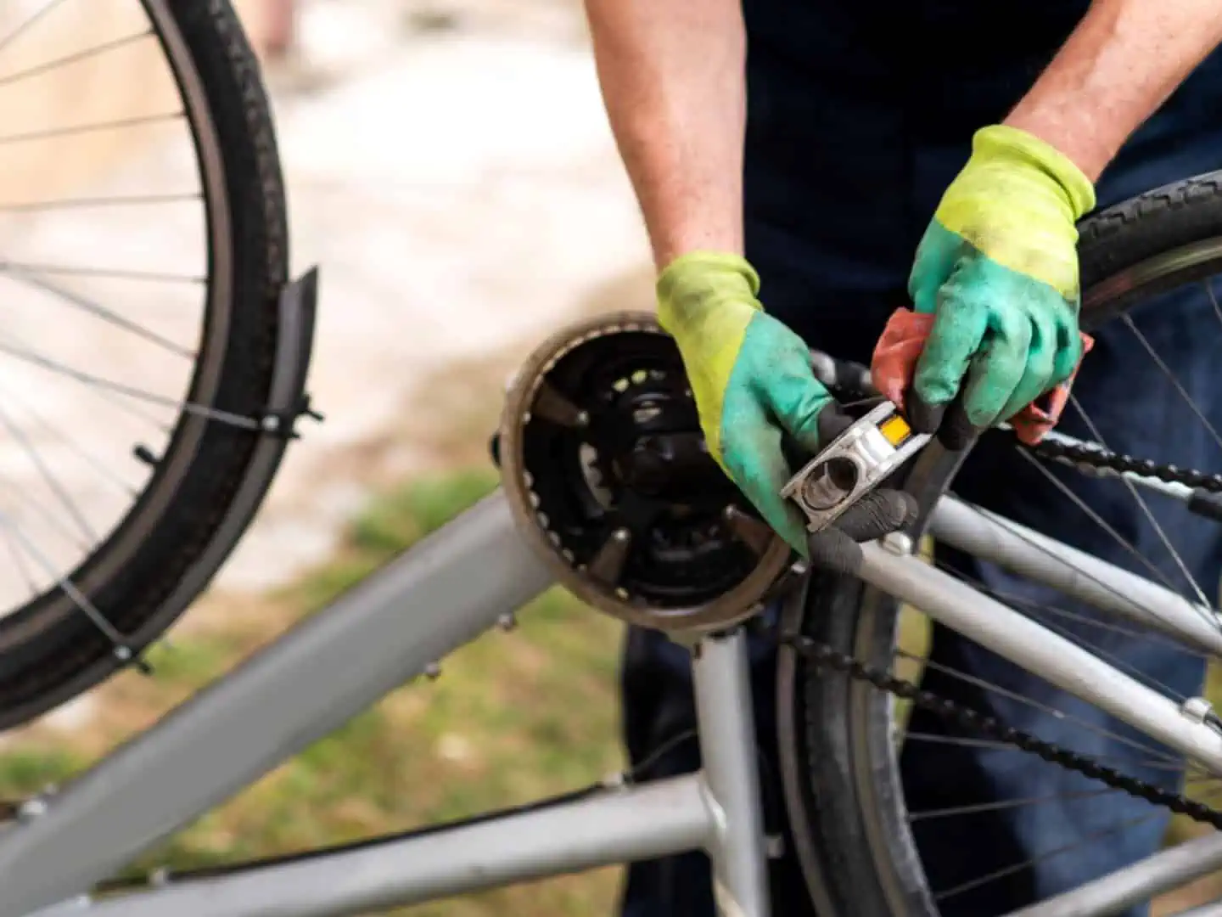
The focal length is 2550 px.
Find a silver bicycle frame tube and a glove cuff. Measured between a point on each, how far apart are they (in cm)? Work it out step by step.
Silver bicycle frame tube: at (1073, 669), depth: about 146.3 cm
Glove cuff: at (1039, 162), depth: about 136.6 cm
Gap across the image: about 28.1 cm
Depth gap = 146.3 - 136.6 = 9.7 cm
Distance = sqrt(gap across the image^2 + depth gap^2) = sqrt(28.1^2 + 9.7^2) = 29.7 cm
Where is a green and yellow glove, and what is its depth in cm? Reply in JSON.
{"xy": [999, 284], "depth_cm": 132.1}
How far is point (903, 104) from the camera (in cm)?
159.8
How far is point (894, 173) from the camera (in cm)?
162.2
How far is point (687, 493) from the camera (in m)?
1.524
